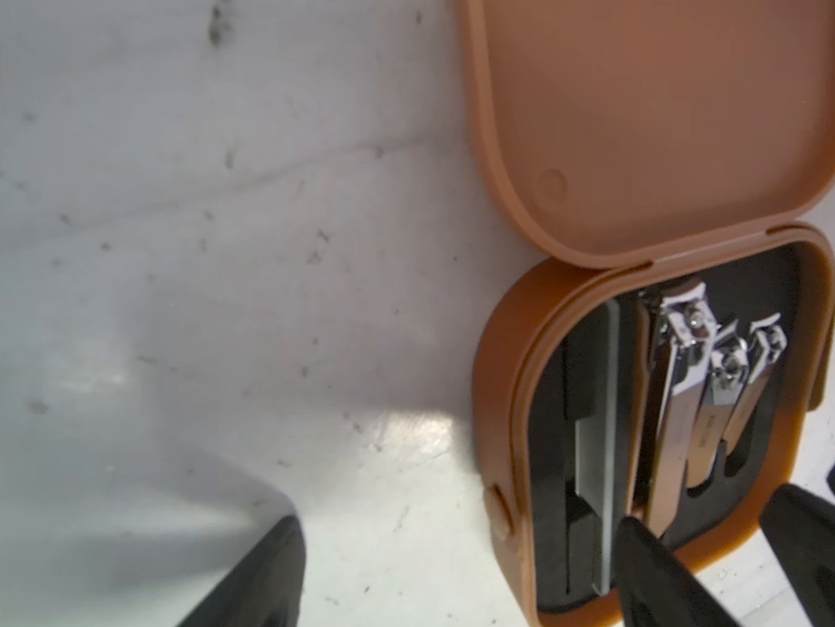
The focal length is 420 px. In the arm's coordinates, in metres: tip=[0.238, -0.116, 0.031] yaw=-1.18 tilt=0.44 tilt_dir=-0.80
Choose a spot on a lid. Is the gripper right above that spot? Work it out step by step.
Lid: pixel (668, 69)
Going straight down, the gripper lands at: (440, 489)
Offset right in the picture: about 0.049 m
Offset up in the picture: about 0.096 m
Picture right, in the arm's axes = (cos(yaw), sin(yaw)) = (cos(-1.18), sin(-1.18)) = (0.381, -0.925)
Picture up, in the arm's axes = (-sin(yaw), cos(yaw)) = (0.925, 0.381)
Move = offset right * picture right + offset up * picture up = 0.049 * (0.381, -0.925) + 0.096 * (0.925, 0.381) = (0.107, -0.009) m
New position = tip + move = (0.238, -0.116) + (0.107, -0.009) = (0.345, -0.125) m
Length of the move = sqrt(0.107^2 + (-0.009)^2) = 0.107 m
Lined up (within 0.02 m)? 0.107 >= 0.02, so no
